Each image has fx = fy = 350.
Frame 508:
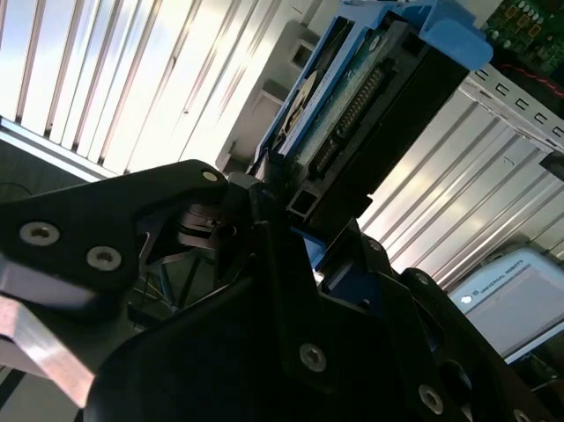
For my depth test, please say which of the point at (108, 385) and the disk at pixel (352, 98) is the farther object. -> The disk at pixel (352, 98).
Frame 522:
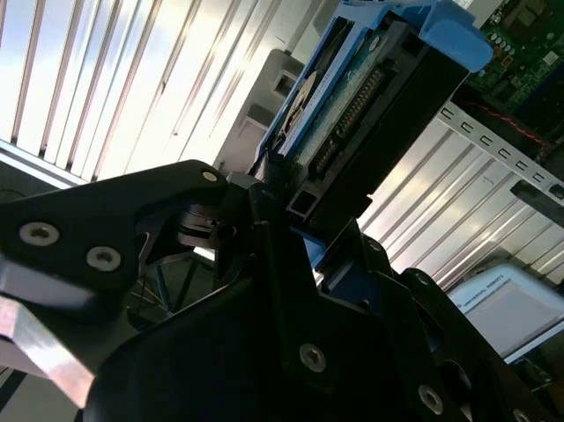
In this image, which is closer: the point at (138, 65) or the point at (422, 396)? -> The point at (422, 396).
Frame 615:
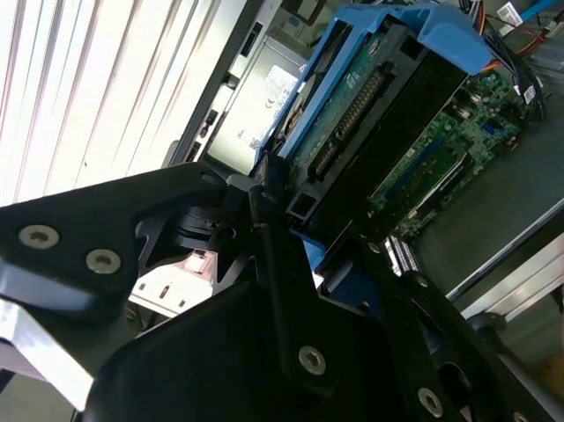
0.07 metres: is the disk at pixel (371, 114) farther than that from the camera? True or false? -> True.
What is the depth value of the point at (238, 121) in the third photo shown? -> 0.312 metres.
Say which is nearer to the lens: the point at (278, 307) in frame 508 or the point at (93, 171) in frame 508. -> The point at (278, 307) in frame 508.
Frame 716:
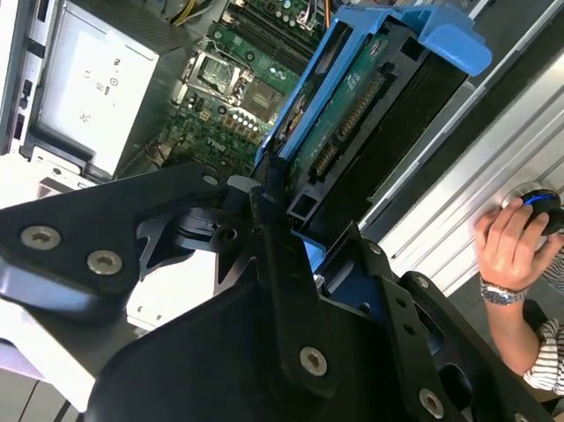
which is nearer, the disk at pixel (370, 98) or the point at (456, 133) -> The disk at pixel (370, 98).
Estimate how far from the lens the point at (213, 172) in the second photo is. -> 0.116 metres.
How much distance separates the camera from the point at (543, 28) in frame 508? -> 0.386 metres.
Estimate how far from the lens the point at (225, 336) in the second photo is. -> 0.071 metres.
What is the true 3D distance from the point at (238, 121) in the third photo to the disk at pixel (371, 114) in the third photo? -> 0.215 metres.
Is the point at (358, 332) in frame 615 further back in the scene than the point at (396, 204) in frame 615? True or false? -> False.
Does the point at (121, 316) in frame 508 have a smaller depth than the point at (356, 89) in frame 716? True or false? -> True.
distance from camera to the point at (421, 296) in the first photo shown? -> 0.114 metres.
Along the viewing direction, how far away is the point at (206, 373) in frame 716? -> 0.062 metres.
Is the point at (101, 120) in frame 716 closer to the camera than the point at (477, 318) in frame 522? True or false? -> True.
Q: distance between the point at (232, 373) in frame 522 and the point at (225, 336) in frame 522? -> 0.008 metres.
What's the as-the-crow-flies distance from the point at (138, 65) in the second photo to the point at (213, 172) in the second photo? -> 0.399 metres.
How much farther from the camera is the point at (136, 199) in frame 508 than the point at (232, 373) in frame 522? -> 0.024 metres.
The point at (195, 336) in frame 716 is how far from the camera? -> 0.067 metres.
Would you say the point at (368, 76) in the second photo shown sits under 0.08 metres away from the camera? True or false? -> False.
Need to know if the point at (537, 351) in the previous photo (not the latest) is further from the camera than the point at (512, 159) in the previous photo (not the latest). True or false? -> True.
